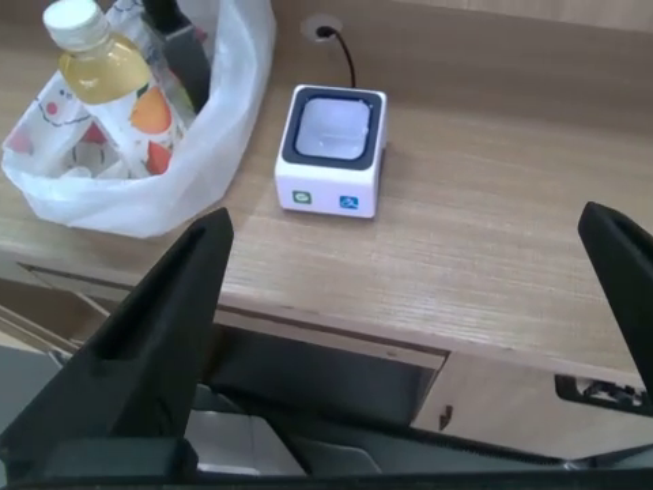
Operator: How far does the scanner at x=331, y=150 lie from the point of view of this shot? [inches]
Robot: 16 inches
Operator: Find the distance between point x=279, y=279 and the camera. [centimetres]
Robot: 40 centimetres
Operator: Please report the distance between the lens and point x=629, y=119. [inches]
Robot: 19 inches
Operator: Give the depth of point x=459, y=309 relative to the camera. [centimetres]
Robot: 38 centimetres
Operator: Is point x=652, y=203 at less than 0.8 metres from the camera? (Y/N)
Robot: Y
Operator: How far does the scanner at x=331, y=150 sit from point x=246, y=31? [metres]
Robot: 0.19 metres
